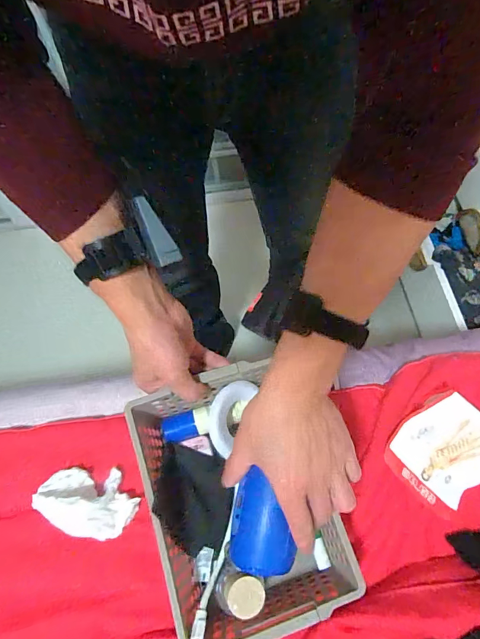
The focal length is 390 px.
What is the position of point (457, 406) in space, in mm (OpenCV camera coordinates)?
(251, 102, 422)

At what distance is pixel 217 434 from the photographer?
436 millimetres

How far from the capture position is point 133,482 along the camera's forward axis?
47.8cm

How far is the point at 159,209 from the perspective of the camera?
0.383m

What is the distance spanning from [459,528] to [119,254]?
0.497m

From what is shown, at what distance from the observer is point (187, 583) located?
41.4 cm

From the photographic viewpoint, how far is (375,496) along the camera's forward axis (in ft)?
1.492

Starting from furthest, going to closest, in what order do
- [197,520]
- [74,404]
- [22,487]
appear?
[74,404], [22,487], [197,520]

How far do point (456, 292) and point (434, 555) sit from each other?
63.8cm

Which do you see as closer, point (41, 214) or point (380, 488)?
point (41, 214)

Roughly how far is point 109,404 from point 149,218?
28.7 cm

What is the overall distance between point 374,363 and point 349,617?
1.064 ft

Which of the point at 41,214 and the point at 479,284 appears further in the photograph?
the point at 479,284

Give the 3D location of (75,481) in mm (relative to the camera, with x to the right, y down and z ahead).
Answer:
(-193, 193, 455)

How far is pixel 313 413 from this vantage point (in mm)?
337

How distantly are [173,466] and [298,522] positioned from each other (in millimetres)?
184

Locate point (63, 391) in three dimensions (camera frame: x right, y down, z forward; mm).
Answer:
(-253, 107, 571)

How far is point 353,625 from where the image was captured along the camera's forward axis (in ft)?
1.251

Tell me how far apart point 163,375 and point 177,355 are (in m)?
0.027

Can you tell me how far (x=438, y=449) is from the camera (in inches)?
17.54

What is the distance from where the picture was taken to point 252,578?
0.372 metres

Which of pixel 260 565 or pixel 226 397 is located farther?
pixel 226 397

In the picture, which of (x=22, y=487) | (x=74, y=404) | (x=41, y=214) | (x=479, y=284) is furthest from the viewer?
(x=479, y=284)
